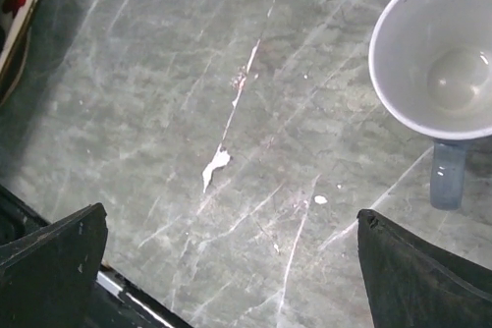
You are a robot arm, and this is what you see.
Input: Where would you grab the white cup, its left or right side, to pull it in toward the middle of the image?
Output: left
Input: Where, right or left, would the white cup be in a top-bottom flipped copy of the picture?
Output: right
